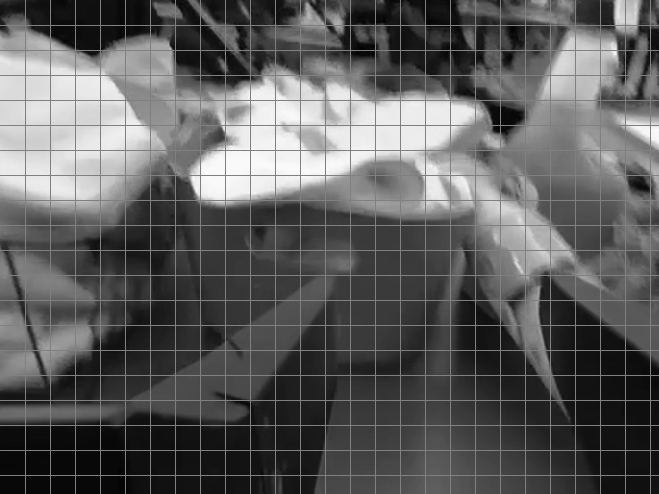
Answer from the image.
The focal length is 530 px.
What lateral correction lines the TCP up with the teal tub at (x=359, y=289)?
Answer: left: 2.7 centimeters
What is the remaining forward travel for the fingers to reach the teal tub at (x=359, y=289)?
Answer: about 17.3 centimeters
